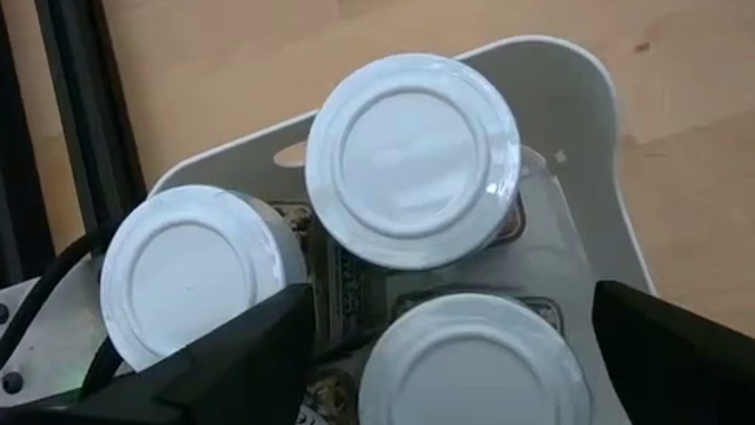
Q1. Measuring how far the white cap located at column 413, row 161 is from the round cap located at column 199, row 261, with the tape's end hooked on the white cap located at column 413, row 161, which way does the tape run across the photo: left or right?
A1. Left

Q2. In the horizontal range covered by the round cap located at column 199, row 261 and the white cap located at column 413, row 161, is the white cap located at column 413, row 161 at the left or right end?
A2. Right

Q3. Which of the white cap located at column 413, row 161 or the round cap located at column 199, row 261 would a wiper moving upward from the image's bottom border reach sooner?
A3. The round cap

